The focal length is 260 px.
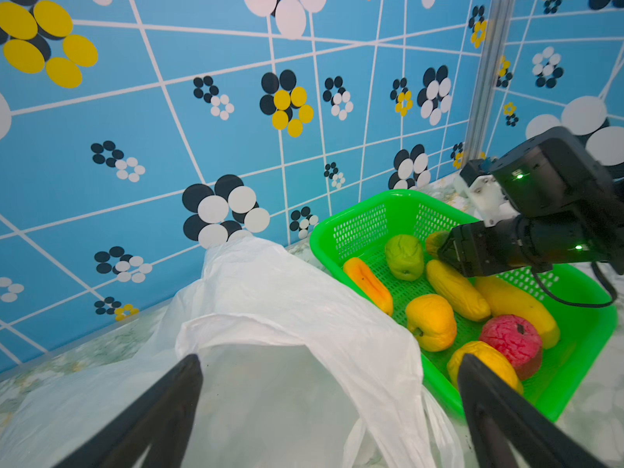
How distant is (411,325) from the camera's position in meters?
0.377

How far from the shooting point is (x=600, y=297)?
305 mm

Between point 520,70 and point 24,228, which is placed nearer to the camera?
point 24,228

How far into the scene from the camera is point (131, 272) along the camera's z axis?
0.503 meters

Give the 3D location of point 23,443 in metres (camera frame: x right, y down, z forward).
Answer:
(-0.365, 0.248, 0.377)

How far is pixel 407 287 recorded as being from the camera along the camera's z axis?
0.468m

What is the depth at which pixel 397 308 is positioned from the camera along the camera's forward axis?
1.440 feet

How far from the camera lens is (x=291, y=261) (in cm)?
27.8

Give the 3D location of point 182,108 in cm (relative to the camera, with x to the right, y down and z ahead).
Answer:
(-20.4, -18.8, 41.8)

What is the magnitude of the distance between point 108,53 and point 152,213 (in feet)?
0.738

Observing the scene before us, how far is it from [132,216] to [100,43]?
235 mm

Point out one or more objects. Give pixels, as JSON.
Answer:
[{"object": "slack plastic bag", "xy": [281, 308]}]

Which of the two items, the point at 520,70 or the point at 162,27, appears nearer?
the point at 162,27

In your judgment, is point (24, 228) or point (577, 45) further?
point (577, 45)

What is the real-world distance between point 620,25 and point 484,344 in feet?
2.049

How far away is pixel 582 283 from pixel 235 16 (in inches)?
23.72

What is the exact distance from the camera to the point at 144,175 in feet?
1.440

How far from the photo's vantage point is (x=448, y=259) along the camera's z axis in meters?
0.401
